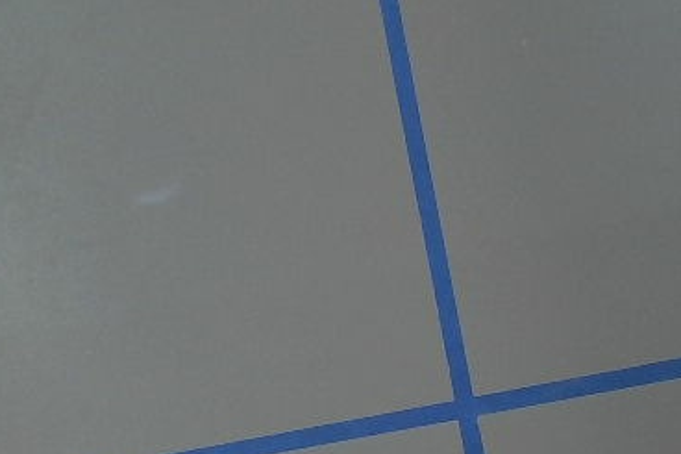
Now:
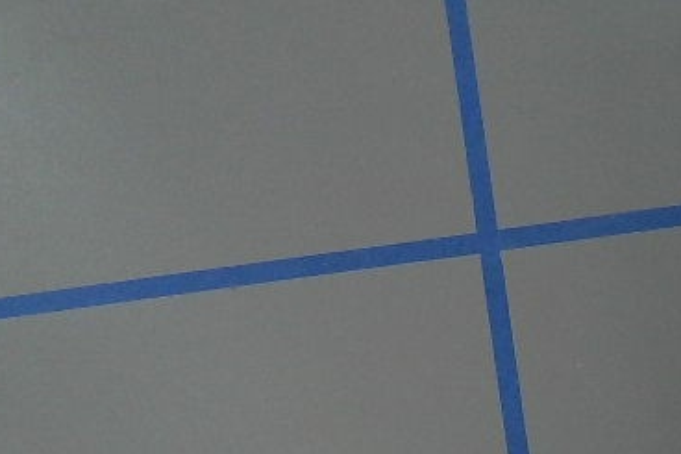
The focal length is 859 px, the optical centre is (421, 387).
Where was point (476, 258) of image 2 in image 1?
[454, 424]
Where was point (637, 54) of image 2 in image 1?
[592, 231]
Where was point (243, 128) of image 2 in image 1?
[238, 317]
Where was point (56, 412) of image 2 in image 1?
out of view
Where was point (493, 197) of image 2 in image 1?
[467, 367]
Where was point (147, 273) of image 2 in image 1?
[157, 452]
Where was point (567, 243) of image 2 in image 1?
[537, 407]
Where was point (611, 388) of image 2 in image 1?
out of view
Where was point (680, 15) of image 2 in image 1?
[629, 193]
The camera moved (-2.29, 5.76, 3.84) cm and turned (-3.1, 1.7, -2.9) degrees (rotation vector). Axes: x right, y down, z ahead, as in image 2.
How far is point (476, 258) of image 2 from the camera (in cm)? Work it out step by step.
Match in image 1: (454, 424)
Lens distortion: small
With the camera's turn undone = (454, 424) rotated by (3.1, -1.7, 2.9) degrees = (428, 378)
Shift in y = 378 - 258 = 120 px
Pixels from centre = 378 - 387 = -9 px
Depth = (focal length × move down - pixels from centre × move ahead) / shift = (859 × 5.76 - (-9) × 3.84) / 120 = (4947.84 - (-34.56)) / 120 = 4982.4 / 120 = 41.5 cm
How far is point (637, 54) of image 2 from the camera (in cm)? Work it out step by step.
Match in image 1: (592, 231)
Lens distortion: small
With the camera's turn undone = (592, 231) rotated by (3.1, -1.7, 2.9) degrees = (576, 192)
Shift in y = 192 - 54 = 138 px
Pixels from centre = 192 - 387 = -195 px
Depth = (focal length × move down - pixels from centre × move ahead) / shift = (859 × 5.76 - (-195) × 3.84) / 138 = (4947.84 - (-748.8)) / 138 = 5696.64 / 138 = 41.3 cm
